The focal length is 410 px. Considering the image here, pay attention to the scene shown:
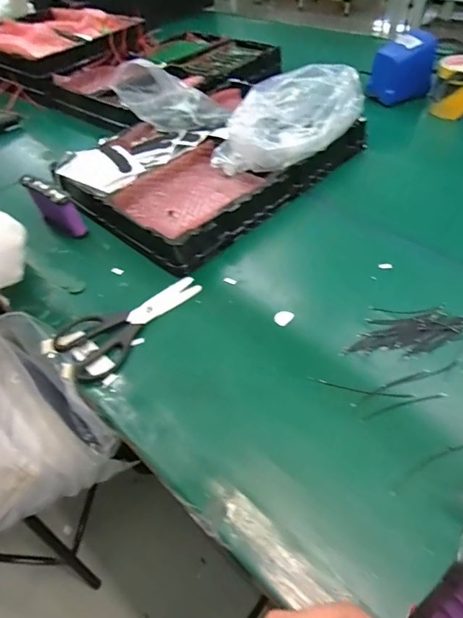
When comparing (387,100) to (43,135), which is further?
(43,135)

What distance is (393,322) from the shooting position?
506 millimetres

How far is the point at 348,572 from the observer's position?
33.6cm

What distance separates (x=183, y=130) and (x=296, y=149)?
0.764 ft

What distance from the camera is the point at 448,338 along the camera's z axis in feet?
1.595

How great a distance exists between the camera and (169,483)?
40.0 centimetres

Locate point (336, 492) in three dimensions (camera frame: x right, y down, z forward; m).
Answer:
(0.098, 0.170, 0.385)

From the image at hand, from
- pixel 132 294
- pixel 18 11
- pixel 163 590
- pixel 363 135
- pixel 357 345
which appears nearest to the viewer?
pixel 357 345

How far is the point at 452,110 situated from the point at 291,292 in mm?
609

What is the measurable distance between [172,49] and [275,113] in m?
0.753

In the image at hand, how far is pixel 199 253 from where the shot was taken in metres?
0.587

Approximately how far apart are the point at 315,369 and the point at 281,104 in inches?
17.27

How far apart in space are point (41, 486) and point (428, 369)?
55.1cm

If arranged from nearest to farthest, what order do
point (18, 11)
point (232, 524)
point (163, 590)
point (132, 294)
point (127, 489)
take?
point (232, 524) → point (132, 294) → point (163, 590) → point (127, 489) → point (18, 11)

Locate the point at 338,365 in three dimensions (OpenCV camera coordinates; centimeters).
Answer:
(12.2, 6.4, 46.8)

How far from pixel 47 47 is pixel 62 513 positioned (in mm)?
1256

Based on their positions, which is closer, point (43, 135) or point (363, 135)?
point (363, 135)

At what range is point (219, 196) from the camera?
2.201ft

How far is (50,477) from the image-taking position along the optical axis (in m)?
0.604

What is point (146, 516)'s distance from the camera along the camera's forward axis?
1.130 m

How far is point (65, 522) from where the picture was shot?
3.760 feet

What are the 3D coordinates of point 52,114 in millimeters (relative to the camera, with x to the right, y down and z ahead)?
(-452, -492, 1037)

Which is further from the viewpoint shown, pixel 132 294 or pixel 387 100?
pixel 387 100
